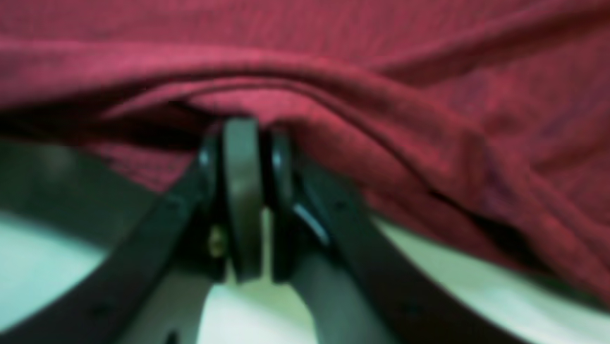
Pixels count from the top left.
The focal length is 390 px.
Give me the depth of the cloth at (301, 13). (in inches) No need to be exact.
That's 8 inches.
Between the spot at (114, 16) and the spot at (496, 143), what's closest to the camera?
the spot at (496, 143)
What depth does the camera see the spot at (107, 338) at in inches? No need to be exact.
Depth: 2 inches.
Which has the larger distance to the camera, the spot at (319, 219) or the spot at (383, 37)?
The spot at (383, 37) is more distant.
Give the depth of the spot at (278, 27) relative to the camera. (in inches) No need to be exact.
The depth is 8 inches.
How far is the spot at (111, 222) from me, looking through this camera in inches? No need to be exact.
8 inches from the camera.
